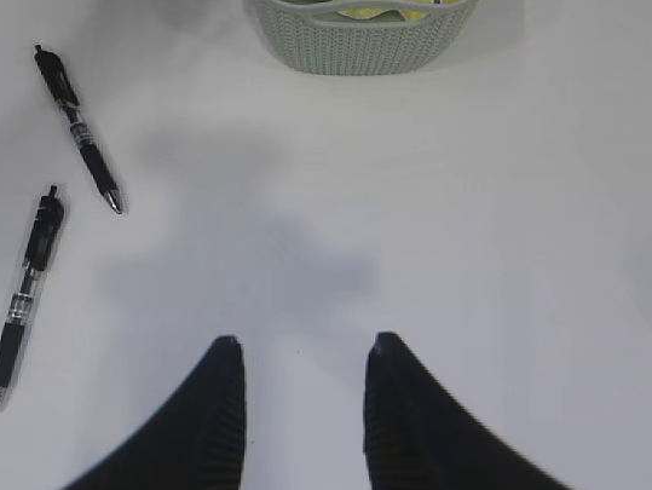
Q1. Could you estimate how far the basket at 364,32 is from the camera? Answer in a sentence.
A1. I'd say 359 millimetres.

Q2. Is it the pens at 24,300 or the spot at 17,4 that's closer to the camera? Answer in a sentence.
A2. The closer one is the pens at 24,300.

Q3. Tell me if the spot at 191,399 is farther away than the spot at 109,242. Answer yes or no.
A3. no

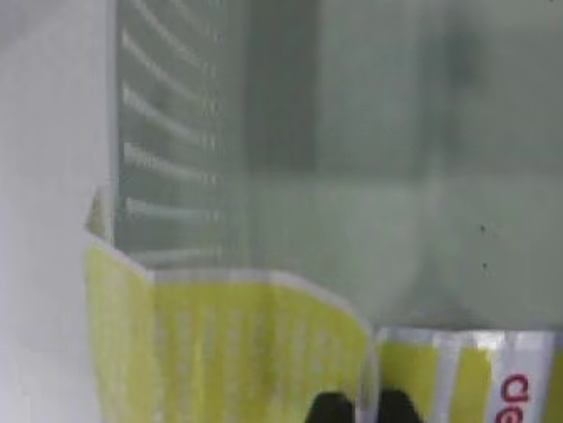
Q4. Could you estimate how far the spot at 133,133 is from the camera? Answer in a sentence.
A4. I'd say 259 millimetres.

